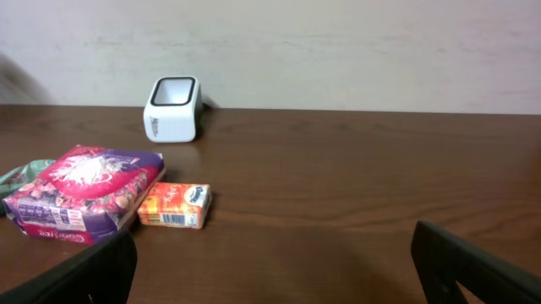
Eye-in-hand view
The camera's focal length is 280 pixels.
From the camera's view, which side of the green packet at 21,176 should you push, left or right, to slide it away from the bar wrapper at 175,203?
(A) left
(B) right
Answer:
B
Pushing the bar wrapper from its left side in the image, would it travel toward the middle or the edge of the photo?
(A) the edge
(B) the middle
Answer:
B
